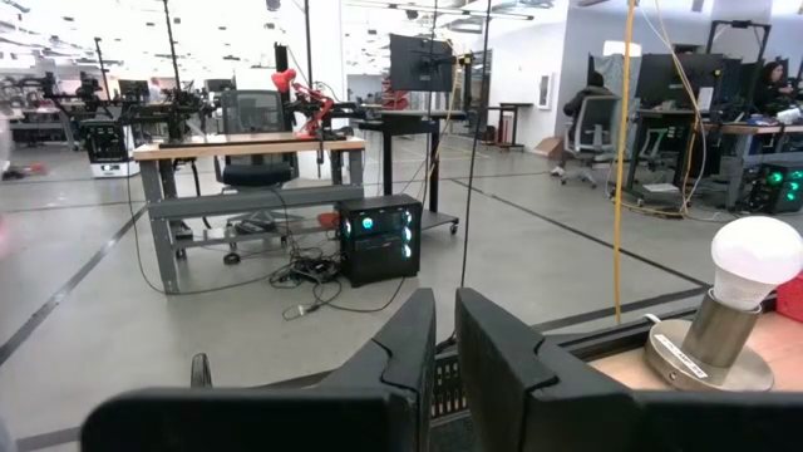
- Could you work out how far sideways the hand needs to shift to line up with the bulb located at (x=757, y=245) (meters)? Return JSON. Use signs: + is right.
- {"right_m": 0.264}
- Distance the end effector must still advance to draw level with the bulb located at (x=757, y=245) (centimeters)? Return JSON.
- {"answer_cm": 19.5}
